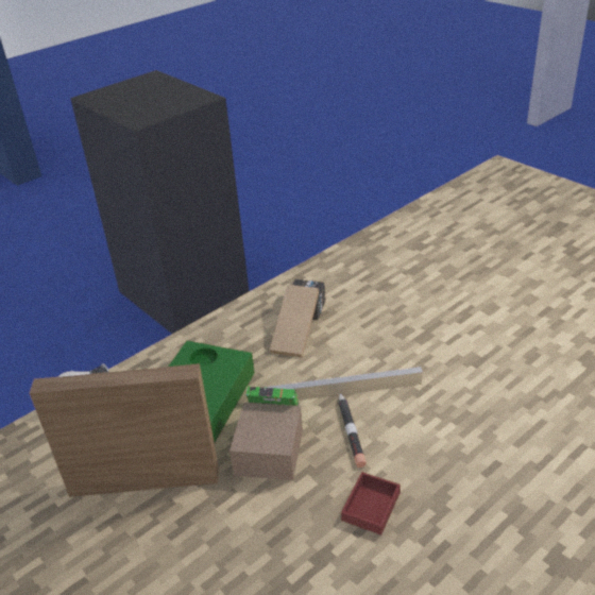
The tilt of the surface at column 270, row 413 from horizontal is 0 deg.
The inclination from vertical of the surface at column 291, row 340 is 66 deg.
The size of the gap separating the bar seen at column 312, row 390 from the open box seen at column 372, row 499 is 15.8 cm.
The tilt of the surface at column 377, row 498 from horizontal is 0 deg.
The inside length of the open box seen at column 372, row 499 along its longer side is 6.1 cm.
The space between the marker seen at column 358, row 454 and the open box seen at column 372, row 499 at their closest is 2.0 cm.
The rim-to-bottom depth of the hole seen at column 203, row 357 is 1.2 cm.
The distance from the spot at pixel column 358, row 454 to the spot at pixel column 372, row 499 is 6.7 cm.
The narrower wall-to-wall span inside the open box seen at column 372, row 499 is 4.6 cm.
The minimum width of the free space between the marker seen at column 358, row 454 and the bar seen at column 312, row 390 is 0.6 cm.
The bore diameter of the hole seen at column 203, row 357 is 4.2 cm.
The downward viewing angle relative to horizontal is 37 deg.
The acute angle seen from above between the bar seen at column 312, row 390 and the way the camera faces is 85 deg.
